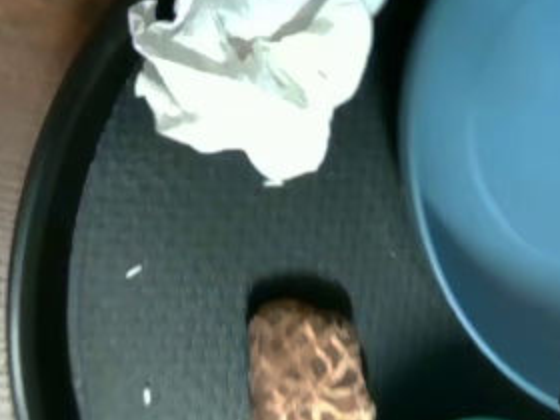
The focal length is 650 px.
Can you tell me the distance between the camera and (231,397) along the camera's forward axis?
238 mm

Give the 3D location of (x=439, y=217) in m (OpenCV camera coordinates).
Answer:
(0.056, 0.002, 0.232)

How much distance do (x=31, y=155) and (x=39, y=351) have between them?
6.4cm

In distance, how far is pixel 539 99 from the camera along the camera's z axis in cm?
24.2

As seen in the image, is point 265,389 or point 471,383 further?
point 471,383

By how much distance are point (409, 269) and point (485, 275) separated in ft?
0.089

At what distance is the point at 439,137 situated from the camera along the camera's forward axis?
0.231m

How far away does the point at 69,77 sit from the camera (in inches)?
7.92

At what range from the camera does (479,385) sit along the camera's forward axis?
0.259 meters

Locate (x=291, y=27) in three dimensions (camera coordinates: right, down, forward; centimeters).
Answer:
(0.3, -5.5, 19.2)

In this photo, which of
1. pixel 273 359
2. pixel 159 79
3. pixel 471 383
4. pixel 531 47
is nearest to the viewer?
pixel 159 79

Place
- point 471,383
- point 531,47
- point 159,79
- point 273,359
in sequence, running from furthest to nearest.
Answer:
point 471,383, point 531,47, point 273,359, point 159,79

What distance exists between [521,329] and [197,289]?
115 mm

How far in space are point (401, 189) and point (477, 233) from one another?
0.109 ft

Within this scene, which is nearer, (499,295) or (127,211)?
(127,211)

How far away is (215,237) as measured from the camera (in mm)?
227

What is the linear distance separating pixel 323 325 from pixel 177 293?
0.051m

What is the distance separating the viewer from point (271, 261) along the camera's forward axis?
23.3 cm

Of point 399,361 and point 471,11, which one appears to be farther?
point 399,361

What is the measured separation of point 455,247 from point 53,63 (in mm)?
153

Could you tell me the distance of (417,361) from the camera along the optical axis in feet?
0.826

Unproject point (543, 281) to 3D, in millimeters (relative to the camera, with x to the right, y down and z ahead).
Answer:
(100, 27, 254)

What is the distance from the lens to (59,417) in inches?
8.64
